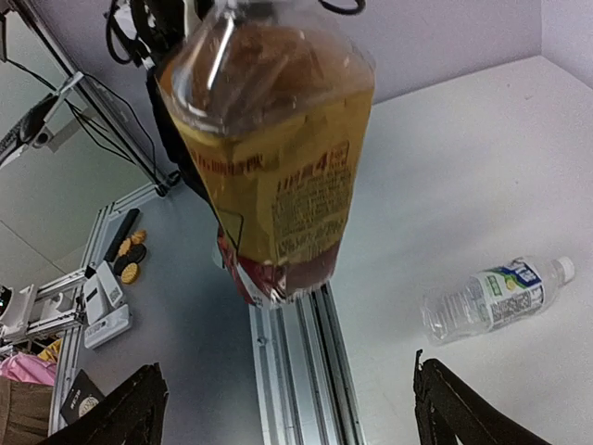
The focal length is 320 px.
By my estimate, the spot at [312, 371] is 14.1 inches from the camera.
Relative to the camera, the spot at [385, 144] sits at a depth of 22.5 inches.
The distance between the lens and the spot at [345, 395] is 13.0 inches.
The distance from the camera to the spot at [232, 120] comes out to 2.8 inches.
